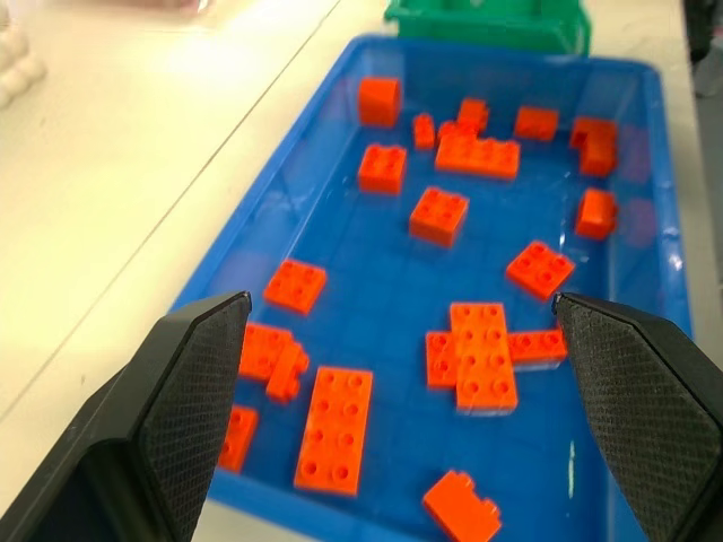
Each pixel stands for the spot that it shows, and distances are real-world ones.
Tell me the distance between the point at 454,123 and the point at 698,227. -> Roughly 18.9 cm in a straight line.
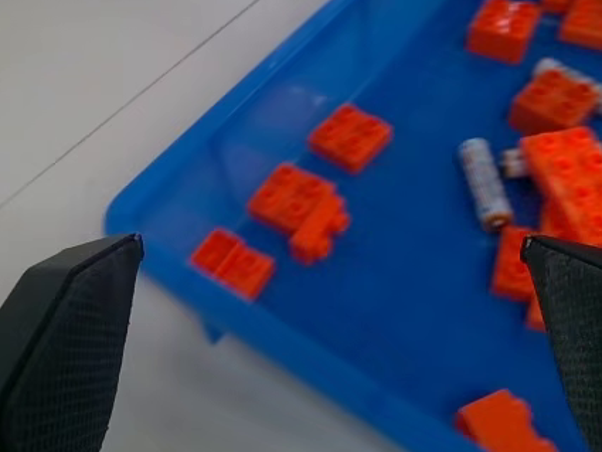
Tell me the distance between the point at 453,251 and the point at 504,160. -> Roughly 5.6 cm in a straight line.
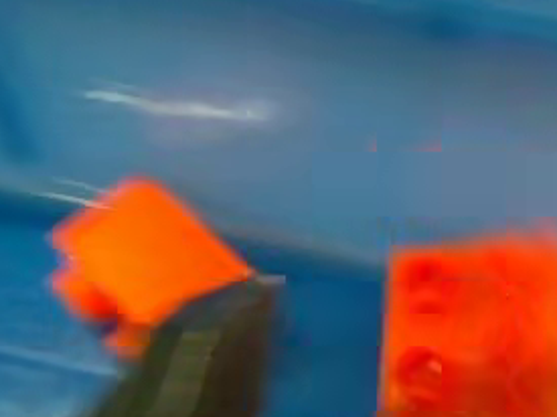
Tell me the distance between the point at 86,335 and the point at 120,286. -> Roughly 1.8 cm in a straight line.
